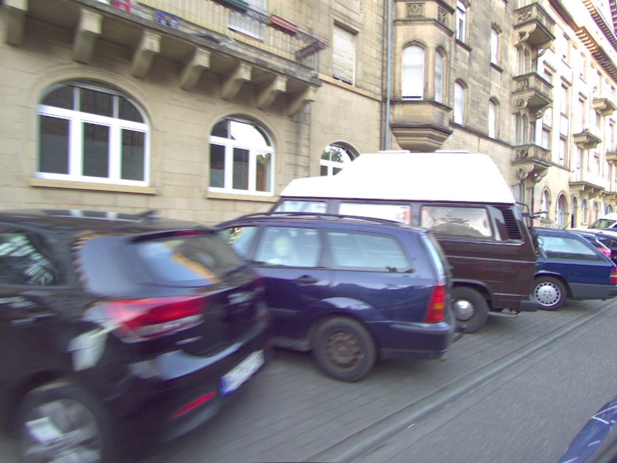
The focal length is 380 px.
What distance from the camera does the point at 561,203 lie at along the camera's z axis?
2685 cm

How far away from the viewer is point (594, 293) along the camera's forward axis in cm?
692

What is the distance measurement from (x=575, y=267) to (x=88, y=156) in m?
9.24

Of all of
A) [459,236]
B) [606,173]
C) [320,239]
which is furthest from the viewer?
[606,173]

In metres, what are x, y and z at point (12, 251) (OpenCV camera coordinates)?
(-1.82, 0.12, 2.30)

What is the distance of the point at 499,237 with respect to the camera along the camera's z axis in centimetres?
521

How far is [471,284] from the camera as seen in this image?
535 cm

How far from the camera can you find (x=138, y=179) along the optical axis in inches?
313

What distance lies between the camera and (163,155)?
314 inches

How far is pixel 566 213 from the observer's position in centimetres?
2866

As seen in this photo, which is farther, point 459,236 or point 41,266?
point 459,236

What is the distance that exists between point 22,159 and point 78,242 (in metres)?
5.69

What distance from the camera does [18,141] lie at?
20.8 ft

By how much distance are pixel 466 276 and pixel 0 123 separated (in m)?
7.68

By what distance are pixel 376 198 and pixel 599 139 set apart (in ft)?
112

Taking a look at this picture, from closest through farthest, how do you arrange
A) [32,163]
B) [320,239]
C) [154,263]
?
[154,263] → [320,239] → [32,163]

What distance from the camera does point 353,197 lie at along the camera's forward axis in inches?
233

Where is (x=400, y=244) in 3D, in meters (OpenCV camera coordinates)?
(0.87, 0.12, 3.67)

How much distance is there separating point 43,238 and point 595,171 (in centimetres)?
3941

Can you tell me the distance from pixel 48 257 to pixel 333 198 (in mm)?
4286

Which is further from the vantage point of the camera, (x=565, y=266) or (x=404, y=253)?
(x=565, y=266)

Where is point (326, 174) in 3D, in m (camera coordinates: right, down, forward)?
(0.28, -0.87, 6.11)
